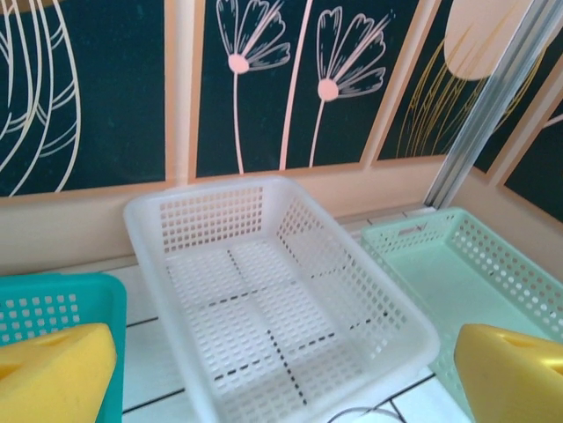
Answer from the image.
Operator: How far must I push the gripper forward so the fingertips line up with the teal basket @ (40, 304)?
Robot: 7.6 inches.
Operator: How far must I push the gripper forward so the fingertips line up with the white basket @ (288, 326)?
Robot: 11.1 inches.
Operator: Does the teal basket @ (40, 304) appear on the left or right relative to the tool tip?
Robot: Left.
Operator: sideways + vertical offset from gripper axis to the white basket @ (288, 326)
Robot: Right 0.3 inches, down 10.6 inches.
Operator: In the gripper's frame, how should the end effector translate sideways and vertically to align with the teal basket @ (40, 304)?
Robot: Left 9.4 inches, down 6.2 inches.
